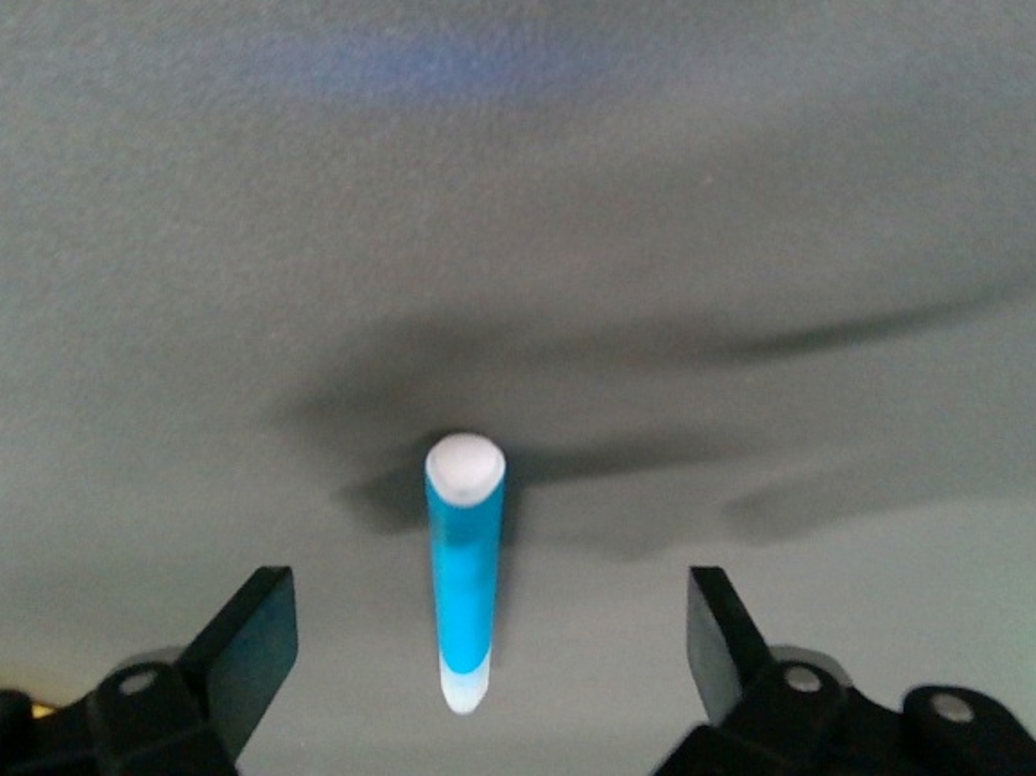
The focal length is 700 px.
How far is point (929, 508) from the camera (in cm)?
15.8
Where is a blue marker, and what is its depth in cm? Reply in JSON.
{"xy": [465, 463], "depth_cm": 13.7}
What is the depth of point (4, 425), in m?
0.146
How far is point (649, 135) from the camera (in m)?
0.093
